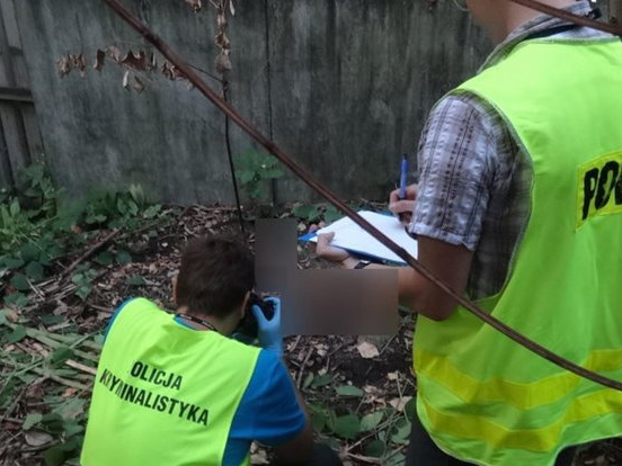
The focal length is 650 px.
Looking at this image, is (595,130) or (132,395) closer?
(595,130)

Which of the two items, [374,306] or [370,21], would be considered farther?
[370,21]

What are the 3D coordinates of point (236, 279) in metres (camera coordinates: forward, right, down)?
(2.00, -0.23, 0.14)

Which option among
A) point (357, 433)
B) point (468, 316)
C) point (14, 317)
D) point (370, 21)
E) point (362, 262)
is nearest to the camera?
point (468, 316)

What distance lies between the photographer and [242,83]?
4765 mm

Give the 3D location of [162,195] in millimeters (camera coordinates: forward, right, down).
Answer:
(5152, -1179, -300)

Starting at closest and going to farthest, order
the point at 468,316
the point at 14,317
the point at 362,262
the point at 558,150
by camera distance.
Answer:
1. the point at 558,150
2. the point at 468,316
3. the point at 362,262
4. the point at 14,317

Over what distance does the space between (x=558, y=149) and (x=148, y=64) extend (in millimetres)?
2243

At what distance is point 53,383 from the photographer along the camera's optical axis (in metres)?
3.32

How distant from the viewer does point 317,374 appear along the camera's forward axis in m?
3.32

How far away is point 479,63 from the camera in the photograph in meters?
4.72

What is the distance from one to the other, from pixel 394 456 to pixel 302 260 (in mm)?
1441

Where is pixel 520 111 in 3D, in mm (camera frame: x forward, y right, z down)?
(1114, 356, -206)

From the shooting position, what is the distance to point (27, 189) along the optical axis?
5223mm

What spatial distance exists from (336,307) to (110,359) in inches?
36.3

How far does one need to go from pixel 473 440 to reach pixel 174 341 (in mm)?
825

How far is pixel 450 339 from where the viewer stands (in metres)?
1.40

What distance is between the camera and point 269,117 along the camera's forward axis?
191 inches

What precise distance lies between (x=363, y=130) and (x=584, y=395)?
3.64m

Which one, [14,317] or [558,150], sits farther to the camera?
[14,317]

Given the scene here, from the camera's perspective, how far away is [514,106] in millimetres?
1115

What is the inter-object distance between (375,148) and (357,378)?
7.12 feet

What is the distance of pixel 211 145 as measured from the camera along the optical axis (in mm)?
4976
